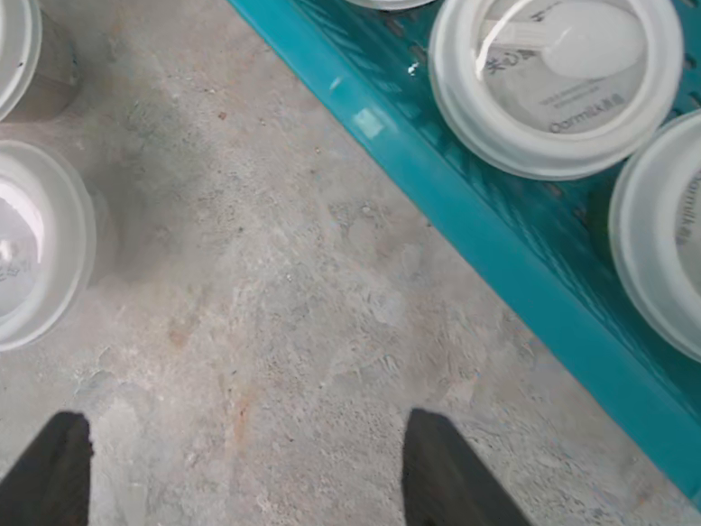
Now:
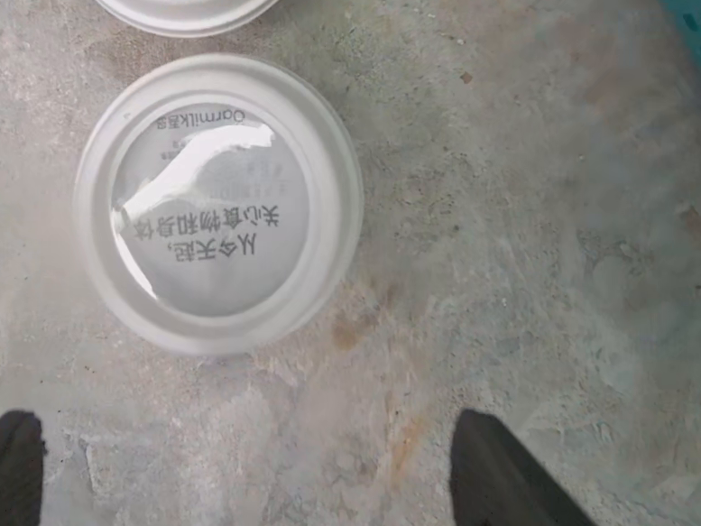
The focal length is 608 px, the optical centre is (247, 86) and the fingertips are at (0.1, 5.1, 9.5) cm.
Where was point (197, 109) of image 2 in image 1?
out of view
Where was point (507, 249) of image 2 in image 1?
[281, 235]
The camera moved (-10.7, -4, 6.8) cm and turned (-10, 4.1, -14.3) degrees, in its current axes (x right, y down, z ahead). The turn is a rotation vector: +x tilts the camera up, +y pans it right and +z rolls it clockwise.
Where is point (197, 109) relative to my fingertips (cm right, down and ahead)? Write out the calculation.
Match in image 1: out of view, so can't triangulate
Depth by eye ≈ 15.0 cm
Right of the camera = (x - centre x) × depth / focal length = (197 - 247) × 15.0 / 608 = -1.2 cm
Down from the camera = (y - centre y) × depth / focal length = (109 - 86) × 15.0 / 608 = 0.6 cm
Offset = (right, down, depth) - fingertips = (-1.2, 0.6, 15.0) - (0.1, 5.1, 9.5) = (-1.3, -4.5, 5.5) cm
Would the fingertips close on that exact spot? no
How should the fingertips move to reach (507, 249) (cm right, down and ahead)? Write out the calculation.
Match in image 1: (281, 235)
Lens distortion: small
With the camera's turn undone = (281, 235) rotated by (10, -4.1, 14.3) degrees = (214, 125)
Shift in x = 214 - 507 = -293 px
Pixels from centre = 214 - 247 = -33 px
Depth = (focal length × move right - pixels from centre × move ahead) / shift = (608 × (-10.7) - (-33) × 6.8) / (-293) = (-6505.6 - (-224.4)) / (-293) = -6281.2 / (-293) = 21.4 cm
Right of the camera ≈ 9.2 cm
Down from the camera ≈ 5.4 cm
Offset = (right, down, depth) - fingertips = (9.2, 5.4, 21.4) - (0.1, 5.1, 9.5) = (9.1, 0.3, 11.9) cm
Would the fingertips close on that exact spot? no
